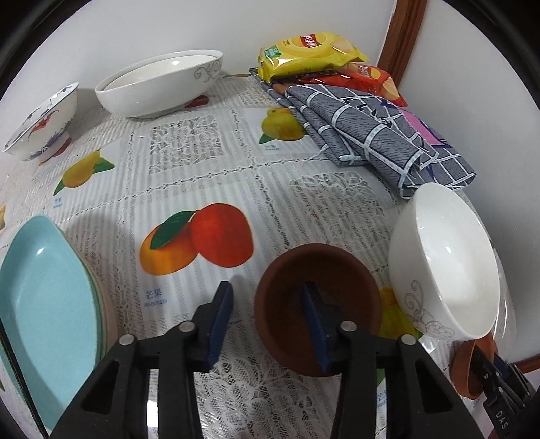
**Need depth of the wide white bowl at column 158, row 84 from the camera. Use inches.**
6 in

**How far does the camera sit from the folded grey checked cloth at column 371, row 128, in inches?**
6 in

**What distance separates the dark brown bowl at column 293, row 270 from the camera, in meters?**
0.11 m

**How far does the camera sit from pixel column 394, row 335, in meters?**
0.12 m

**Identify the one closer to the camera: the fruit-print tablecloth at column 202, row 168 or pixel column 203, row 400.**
pixel column 203, row 400

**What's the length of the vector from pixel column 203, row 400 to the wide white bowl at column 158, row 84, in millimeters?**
281 mm

